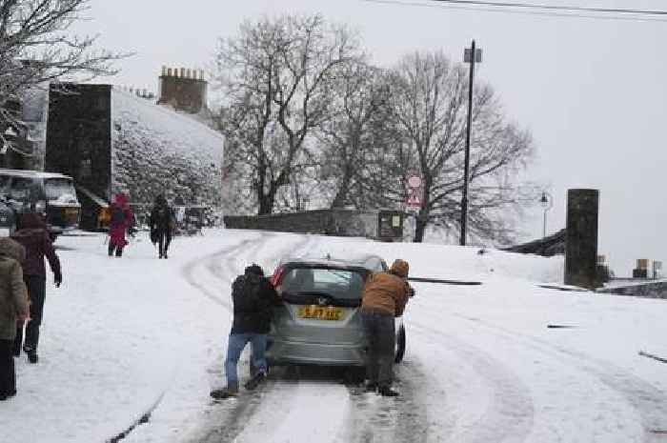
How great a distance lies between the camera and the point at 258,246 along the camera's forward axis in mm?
29188

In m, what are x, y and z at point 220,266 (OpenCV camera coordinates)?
(-2.91, 1.15, 22.67)

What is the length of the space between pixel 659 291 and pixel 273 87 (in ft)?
94.9

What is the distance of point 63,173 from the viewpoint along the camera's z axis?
103ft

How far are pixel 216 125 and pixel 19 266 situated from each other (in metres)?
44.6

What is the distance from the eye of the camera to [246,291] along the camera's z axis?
991 cm

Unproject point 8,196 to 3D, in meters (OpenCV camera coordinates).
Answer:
(-8.74, -0.67, 23.64)

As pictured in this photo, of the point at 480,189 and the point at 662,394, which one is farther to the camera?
the point at 480,189

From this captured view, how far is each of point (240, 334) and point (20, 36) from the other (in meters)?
6.57

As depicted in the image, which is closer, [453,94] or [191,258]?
[191,258]

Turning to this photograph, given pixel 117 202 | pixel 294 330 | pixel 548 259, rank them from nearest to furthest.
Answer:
pixel 294 330, pixel 117 202, pixel 548 259

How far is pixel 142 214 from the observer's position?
32688mm

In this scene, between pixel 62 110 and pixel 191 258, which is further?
pixel 62 110

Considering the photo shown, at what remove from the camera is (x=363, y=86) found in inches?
2064

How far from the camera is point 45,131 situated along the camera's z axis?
31734mm

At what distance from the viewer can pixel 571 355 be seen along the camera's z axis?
13148 mm

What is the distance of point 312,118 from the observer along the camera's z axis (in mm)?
52469

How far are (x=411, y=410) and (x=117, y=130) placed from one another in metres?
24.6

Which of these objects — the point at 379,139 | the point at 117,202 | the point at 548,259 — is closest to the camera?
the point at 117,202

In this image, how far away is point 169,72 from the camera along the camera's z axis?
52438 mm

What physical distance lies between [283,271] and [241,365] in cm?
147

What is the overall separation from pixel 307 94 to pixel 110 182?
23.3 m

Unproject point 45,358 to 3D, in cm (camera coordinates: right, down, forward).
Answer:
(-347, 165, 1058)
